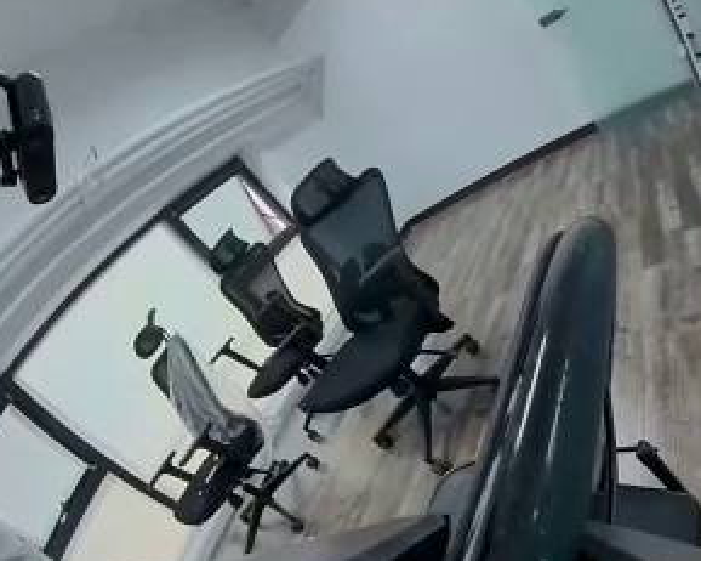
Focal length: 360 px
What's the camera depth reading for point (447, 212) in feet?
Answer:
about 11.7 feet
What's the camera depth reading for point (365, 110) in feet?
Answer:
about 11.6 feet
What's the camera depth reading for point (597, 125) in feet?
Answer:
about 7.9 feet
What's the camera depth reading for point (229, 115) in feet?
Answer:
about 10.3 feet
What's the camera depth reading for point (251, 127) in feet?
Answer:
about 11.3 feet
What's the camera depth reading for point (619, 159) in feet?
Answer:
about 6.3 feet
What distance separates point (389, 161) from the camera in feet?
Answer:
about 12.2 feet
